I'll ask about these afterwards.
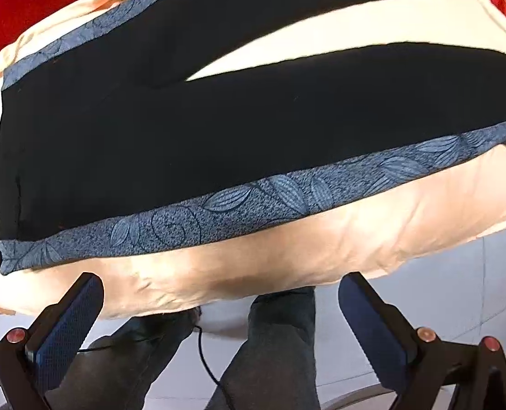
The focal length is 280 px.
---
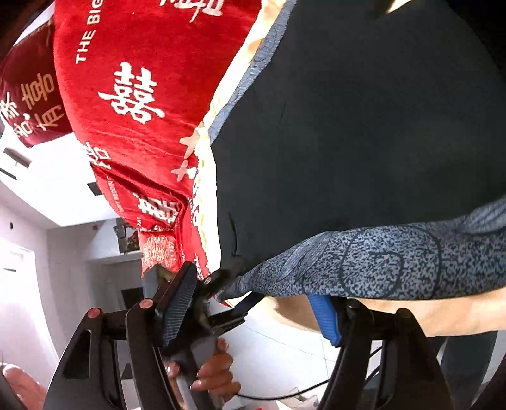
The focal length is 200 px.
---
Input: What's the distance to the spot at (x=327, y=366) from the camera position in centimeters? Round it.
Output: 76 cm
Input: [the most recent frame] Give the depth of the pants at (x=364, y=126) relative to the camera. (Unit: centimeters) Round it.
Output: 10 cm
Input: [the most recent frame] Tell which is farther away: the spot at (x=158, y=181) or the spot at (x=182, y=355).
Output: The spot at (x=158, y=181)
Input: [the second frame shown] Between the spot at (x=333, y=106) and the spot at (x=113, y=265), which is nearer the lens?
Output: The spot at (x=333, y=106)
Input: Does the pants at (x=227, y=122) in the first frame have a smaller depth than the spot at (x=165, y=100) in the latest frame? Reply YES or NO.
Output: YES
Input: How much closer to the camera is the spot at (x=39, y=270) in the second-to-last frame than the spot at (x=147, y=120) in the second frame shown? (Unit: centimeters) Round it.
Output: 15 cm
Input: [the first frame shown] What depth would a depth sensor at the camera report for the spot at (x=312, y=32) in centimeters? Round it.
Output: 26 cm
